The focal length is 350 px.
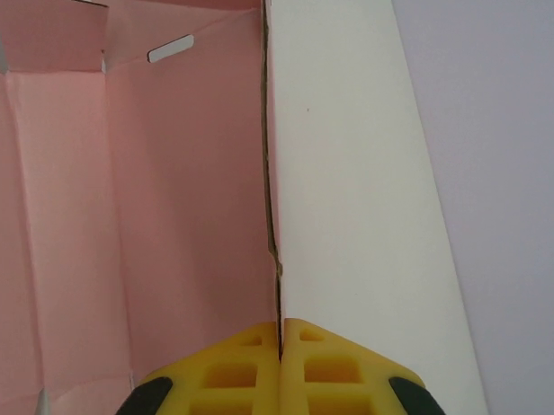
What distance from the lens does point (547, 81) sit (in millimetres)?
353

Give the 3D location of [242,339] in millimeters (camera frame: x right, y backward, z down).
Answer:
(-8, -80, 30)

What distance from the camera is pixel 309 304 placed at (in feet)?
0.946

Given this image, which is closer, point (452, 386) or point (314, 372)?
point (314, 372)

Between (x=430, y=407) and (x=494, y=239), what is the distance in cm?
46.1

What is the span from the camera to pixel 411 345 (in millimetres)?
396

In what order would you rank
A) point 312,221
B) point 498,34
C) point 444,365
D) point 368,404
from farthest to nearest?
point 444,365, point 498,34, point 312,221, point 368,404

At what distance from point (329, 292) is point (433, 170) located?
259mm

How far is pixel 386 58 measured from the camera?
1.340 feet

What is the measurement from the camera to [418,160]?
44.2 centimetres

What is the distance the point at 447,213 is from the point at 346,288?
23.4cm

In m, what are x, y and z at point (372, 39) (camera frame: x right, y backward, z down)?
(0.108, -0.391, -0.190)

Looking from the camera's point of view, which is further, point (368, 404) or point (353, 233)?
point (353, 233)

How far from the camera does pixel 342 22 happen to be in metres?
0.352

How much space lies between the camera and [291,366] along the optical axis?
68 millimetres

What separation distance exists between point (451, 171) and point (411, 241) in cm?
11.4

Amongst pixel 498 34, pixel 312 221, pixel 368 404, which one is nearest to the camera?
pixel 368 404

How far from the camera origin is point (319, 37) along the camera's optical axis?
0.325 m

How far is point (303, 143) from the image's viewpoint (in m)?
0.299

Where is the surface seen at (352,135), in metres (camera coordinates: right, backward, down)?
(0.076, -0.349, -0.072)

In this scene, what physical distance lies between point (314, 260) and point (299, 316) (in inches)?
1.85

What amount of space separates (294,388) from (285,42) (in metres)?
0.288

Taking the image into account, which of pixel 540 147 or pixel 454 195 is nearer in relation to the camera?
pixel 540 147
